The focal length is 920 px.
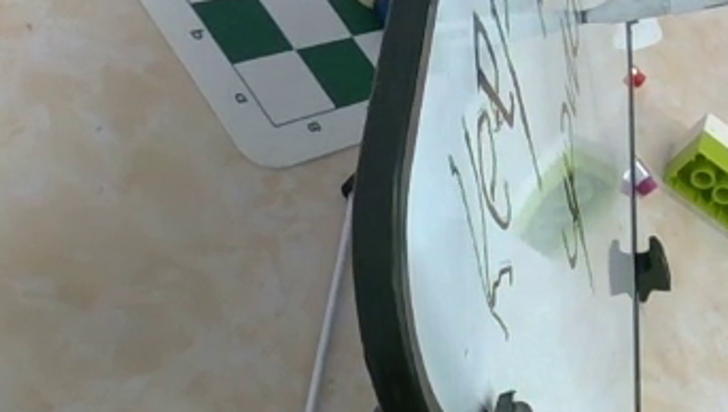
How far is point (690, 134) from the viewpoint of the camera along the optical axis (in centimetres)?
54.2

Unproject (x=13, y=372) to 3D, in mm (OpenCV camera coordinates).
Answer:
(-119, 57, 319)

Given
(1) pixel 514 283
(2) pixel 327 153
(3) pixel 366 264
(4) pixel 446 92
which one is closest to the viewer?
(3) pixel 366 264

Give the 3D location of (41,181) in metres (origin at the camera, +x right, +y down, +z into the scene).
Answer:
(-0.122, -0.008, 0.365)

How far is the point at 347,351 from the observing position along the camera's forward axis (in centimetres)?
37.6

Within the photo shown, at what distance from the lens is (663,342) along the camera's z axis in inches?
17.88

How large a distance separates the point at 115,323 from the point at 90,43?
0.436 ft

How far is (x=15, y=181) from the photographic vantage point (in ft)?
1.19

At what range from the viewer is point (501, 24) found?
0.602ft

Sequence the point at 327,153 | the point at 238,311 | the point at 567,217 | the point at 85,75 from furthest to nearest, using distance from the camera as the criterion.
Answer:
1. the point at 327,153
2. the point at 85,75
3. the point at 238,311
4. the point at 567,217

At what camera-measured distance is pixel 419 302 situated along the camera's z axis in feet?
0.37

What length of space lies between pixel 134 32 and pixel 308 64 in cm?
8.1

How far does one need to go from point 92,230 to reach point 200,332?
2.23 inches

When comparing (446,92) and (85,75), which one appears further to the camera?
(85,75)

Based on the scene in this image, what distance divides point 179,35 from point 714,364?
311 mm

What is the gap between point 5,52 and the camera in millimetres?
392

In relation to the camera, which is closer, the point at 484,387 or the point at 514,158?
the point at 484,387

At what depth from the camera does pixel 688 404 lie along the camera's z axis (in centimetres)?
43.7

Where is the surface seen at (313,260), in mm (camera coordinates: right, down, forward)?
(-21, 24, 395)

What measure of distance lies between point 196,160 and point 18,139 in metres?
0.07

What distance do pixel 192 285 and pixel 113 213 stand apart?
0.04m

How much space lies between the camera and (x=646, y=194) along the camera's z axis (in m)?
0.51

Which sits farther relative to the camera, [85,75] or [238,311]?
[85,75]
